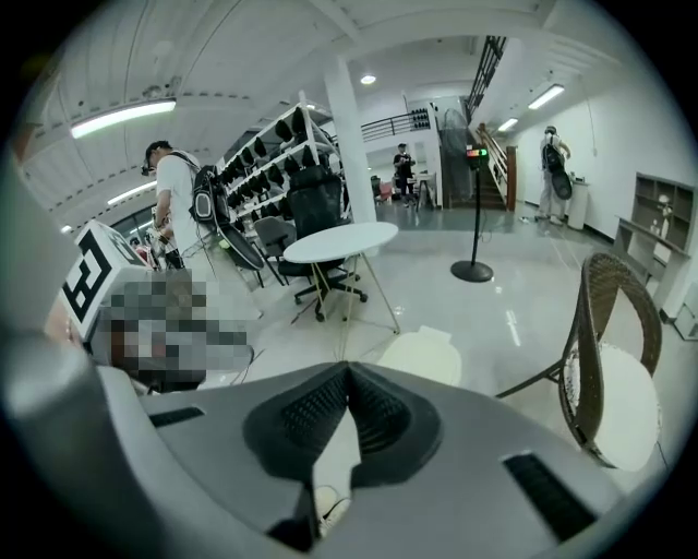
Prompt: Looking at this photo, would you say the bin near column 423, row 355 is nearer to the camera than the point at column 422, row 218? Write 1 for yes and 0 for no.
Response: 1

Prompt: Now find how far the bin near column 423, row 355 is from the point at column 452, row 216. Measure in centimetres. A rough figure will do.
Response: ~270 cm

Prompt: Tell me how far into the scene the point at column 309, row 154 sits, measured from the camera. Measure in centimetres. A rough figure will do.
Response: It's roughly 134 cm from the lens.

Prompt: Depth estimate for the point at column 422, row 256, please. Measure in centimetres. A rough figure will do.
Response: Somewhere near 189 cm.

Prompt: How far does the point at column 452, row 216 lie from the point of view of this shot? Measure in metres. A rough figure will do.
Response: Close to 2.31 m.

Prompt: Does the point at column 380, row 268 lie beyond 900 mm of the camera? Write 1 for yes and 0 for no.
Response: 1

